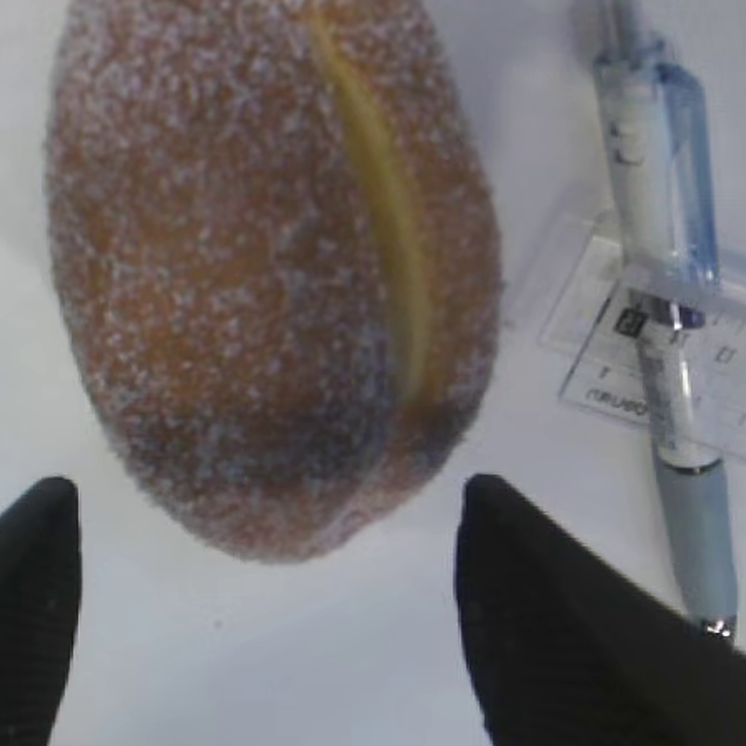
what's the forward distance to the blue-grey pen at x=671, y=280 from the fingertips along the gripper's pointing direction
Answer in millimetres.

Close to 48mm.

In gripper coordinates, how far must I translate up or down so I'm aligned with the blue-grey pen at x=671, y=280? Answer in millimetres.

The gripper should go 24mm up.

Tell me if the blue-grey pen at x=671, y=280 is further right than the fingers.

yes

